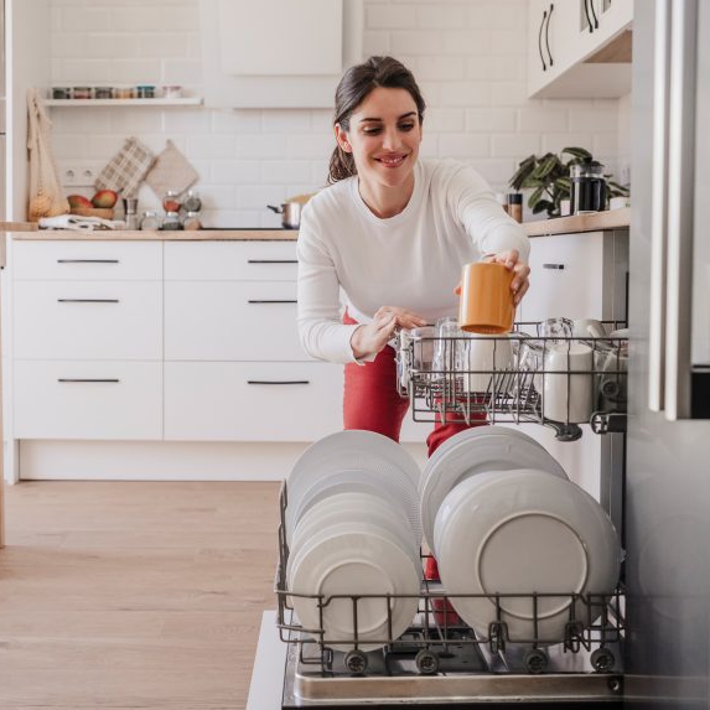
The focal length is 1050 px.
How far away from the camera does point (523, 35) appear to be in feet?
14.8

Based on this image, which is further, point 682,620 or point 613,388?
point 613,388

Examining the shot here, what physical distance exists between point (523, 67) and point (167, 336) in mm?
1938

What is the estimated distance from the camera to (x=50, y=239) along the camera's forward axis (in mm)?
3896

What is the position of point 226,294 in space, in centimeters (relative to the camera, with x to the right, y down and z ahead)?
(-48, -23, 393)

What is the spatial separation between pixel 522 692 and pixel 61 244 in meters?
2.98

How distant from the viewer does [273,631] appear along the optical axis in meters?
1.65

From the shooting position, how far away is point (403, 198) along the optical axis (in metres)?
2.22

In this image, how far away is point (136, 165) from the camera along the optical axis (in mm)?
4589

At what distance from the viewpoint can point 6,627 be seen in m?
2.32

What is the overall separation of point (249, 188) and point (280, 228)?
0.30 metres

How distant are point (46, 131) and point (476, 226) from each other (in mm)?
2840

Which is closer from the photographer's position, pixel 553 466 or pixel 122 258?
pixel 553 466

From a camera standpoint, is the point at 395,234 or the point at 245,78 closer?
the point at 395,234

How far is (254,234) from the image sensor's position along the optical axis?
388cm

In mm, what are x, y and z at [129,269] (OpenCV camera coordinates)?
(-839, -318, 3916)

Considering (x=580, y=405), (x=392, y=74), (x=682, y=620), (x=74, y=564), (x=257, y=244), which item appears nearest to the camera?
(x=682, y=620)

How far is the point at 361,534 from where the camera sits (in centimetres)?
137

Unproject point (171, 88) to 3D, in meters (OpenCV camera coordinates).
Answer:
(-0.79, -1.14, 4.52)

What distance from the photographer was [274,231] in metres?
3.90

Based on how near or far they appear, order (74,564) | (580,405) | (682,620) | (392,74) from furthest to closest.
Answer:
(74,564) > (392,74) > (580,405) > (682,620)

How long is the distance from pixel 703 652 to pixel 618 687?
0.26 metres

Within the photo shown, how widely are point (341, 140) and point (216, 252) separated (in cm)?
174
